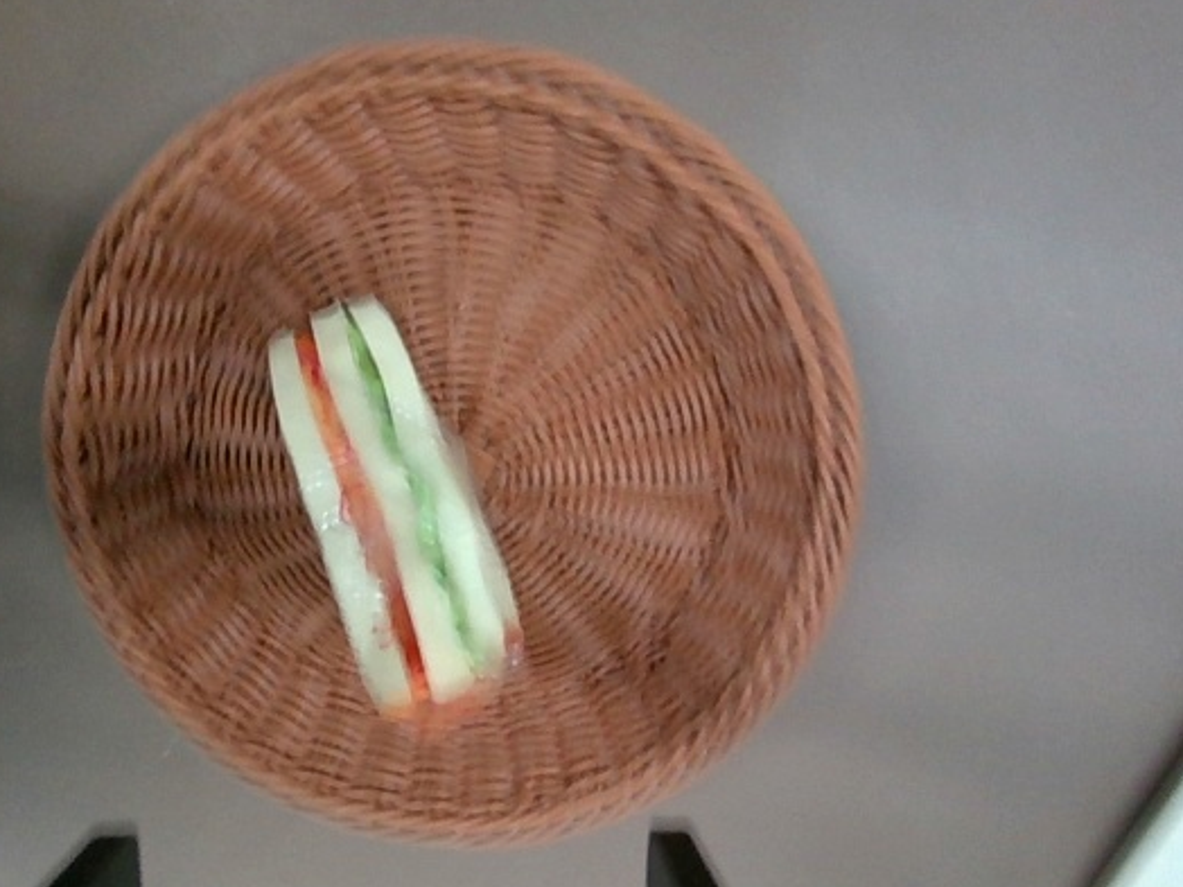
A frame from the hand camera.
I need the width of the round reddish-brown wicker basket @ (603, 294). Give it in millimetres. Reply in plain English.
The real width of the round reddish-brown wicker basket @ (603, 294) is roughly 284 mm.

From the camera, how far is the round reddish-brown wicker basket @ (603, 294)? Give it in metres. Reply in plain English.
The depth of the round reddish-brown wicker basket @ (603, 294) is 0.332 m.

